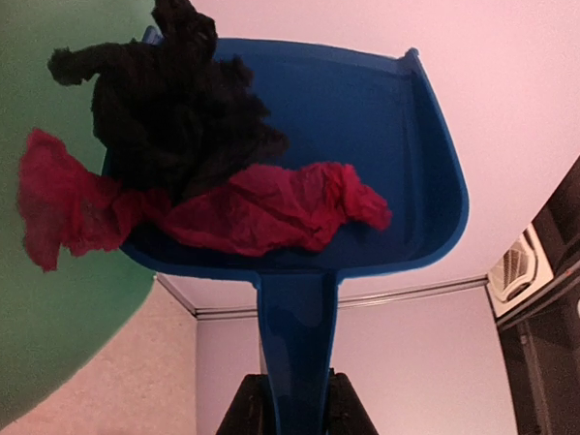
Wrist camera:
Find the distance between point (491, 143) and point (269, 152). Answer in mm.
527
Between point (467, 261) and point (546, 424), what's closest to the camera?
point (467, 261)
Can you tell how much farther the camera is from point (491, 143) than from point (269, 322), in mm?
418
